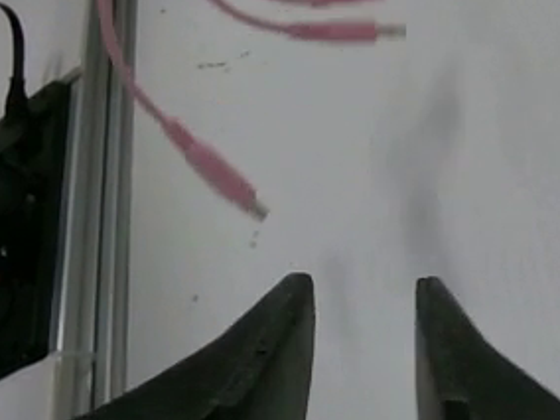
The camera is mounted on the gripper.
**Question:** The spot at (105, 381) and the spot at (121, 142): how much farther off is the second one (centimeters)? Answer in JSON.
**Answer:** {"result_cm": 8.2}

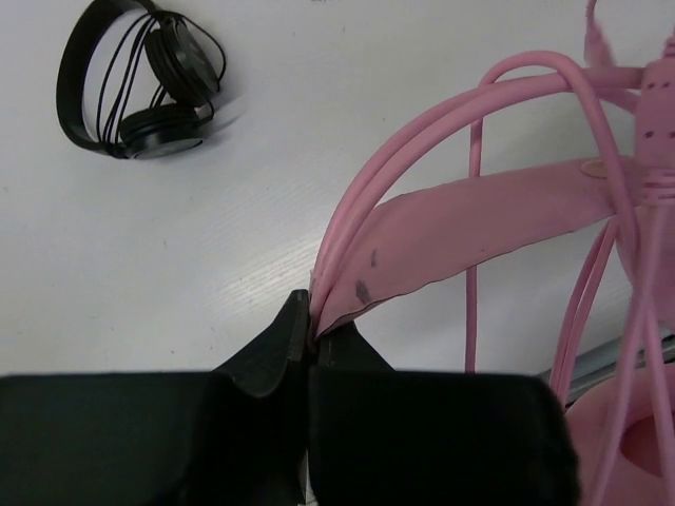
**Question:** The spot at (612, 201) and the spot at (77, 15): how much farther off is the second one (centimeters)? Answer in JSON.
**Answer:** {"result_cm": 29.1}

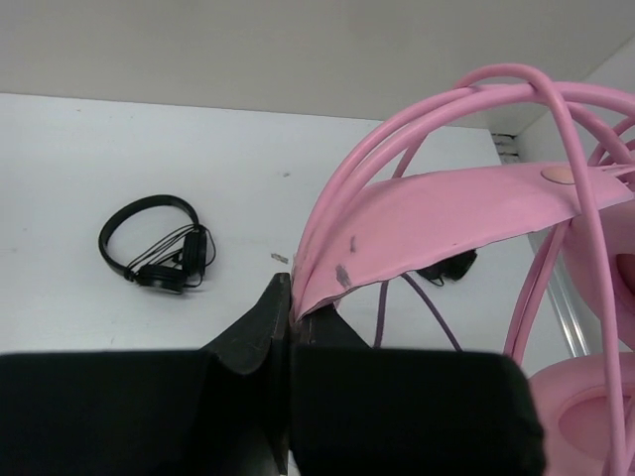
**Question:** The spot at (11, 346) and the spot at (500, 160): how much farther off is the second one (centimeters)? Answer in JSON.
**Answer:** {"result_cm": 41.8}

